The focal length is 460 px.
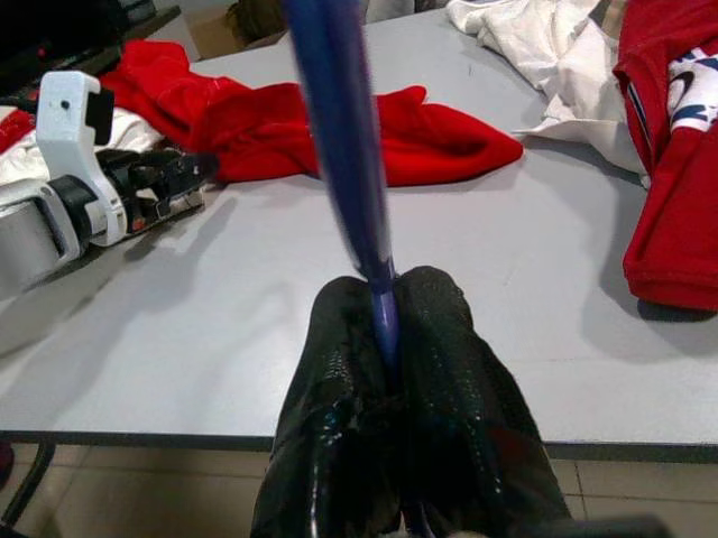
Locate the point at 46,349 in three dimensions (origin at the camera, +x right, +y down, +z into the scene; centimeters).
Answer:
(-20.3, 5.5, 29.6)

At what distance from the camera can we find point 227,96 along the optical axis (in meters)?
0.404

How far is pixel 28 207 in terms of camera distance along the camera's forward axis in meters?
0.275

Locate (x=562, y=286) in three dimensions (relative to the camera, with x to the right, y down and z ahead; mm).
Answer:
(109, 11, 242)

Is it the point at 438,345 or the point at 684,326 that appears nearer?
the point at 438,345

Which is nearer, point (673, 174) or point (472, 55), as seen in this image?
point (673, 174)

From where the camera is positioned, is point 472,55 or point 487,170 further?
point 472,55

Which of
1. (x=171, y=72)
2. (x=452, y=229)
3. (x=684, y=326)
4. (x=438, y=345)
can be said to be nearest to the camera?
(x=438, y=345)

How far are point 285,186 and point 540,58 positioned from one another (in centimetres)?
27.2

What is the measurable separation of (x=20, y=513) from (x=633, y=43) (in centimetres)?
130.7

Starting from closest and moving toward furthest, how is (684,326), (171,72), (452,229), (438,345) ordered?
(438,345) → (684,326) → (452,229) → (171,72)

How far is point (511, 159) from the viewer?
1.094 feet

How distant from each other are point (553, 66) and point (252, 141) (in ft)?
0.909

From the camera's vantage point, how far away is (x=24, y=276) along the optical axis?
0.919 feet

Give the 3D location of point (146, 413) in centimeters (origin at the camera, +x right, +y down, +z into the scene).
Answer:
(-11.3, 7.9, 24.2)

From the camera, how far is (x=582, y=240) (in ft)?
0.863

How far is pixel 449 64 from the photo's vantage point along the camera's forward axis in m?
0.514

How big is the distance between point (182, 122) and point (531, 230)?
353 mm

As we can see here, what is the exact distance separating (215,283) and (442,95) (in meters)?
0.296

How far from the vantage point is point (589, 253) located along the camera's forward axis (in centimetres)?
25.4

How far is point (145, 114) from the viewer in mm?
472

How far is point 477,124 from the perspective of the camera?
326 millimetres

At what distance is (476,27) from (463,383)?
601 millimetres
